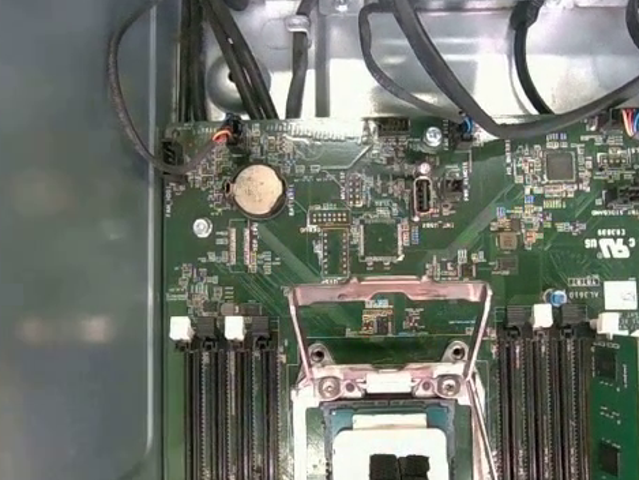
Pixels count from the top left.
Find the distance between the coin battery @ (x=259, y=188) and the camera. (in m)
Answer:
0.214 metres
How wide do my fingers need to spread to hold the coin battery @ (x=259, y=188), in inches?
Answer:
0.9 inches
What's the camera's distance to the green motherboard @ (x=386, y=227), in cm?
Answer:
21.9 centimetres
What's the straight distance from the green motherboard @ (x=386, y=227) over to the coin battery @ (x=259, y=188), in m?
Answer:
0.053 metres
